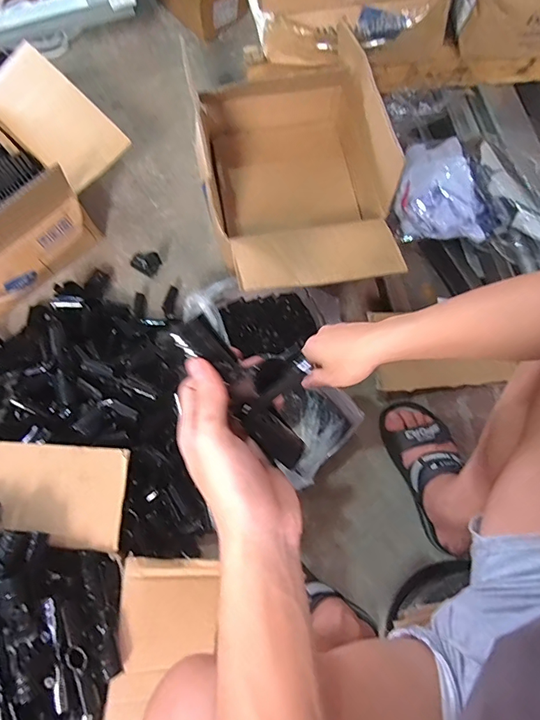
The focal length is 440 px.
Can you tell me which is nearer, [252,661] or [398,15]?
[252,661]

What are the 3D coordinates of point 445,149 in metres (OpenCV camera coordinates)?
(0.319, -0.383, 0.799)

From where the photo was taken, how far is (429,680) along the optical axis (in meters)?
0.446

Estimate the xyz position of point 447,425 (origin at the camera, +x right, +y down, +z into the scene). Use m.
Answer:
(0.320, 0.118, 0.794)

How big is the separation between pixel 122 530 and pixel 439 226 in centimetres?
72.0

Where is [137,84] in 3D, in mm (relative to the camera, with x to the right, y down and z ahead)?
(-299, -622, 993)

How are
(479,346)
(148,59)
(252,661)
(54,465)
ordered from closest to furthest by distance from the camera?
(252,661)
(479,346)
(54,465)
(148,59)

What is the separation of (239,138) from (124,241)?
308 millimetres

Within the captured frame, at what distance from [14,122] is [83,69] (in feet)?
1.020

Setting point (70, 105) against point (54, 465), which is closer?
point (54, 465)

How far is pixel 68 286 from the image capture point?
2.583ft

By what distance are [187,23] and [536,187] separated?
2.766 ft

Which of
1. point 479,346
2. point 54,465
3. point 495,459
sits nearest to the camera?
point 479,346

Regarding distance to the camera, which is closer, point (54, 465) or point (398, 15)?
point (54, 465)

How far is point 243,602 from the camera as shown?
266mm

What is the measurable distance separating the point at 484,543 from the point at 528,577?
61mm

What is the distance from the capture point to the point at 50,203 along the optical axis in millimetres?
712

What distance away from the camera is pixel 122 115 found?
96.6 cm

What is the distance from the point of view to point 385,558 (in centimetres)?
72.3

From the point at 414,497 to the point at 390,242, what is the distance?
1.391 feet

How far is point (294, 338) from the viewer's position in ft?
2.699

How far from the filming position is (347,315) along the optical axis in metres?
0.846

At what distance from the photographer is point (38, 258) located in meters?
0.771
